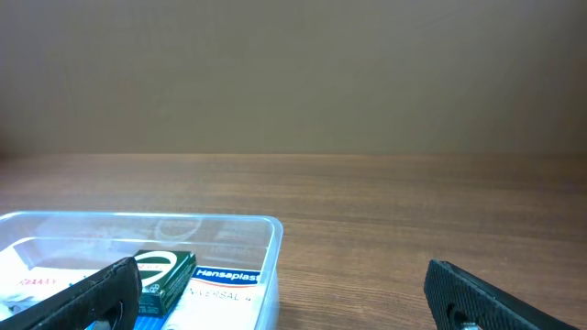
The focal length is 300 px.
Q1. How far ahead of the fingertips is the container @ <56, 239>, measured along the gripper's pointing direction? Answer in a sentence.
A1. Along the tool axis, the container @ <56, 239> sits beyond the tool tip by 7.5 inches.

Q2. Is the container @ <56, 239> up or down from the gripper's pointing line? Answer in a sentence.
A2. In the gripper frame, pointing straight at the container @ <56, 239> requires the gripper to move down.

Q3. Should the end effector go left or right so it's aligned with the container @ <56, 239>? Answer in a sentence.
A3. To center on the container @ <56, 239>, the arm must translate left.

